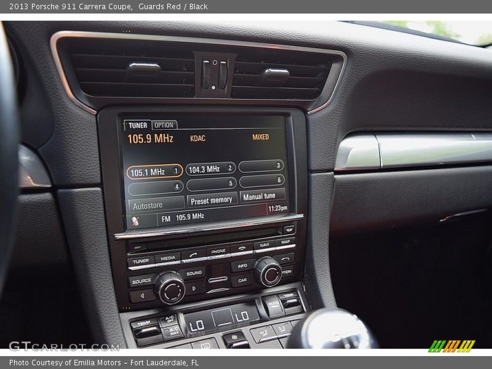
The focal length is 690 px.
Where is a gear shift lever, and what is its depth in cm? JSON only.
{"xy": [331, 331], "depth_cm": 54.1}
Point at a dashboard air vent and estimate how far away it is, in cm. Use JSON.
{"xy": [131, 68], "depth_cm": 57.5}
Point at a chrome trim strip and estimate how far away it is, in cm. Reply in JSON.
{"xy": [190, 40], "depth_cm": 58.4}
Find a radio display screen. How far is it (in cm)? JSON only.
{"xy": [203, 168], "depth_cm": 63.4}
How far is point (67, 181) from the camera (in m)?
0.59
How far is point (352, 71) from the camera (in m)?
0.67
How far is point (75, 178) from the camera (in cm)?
58.8
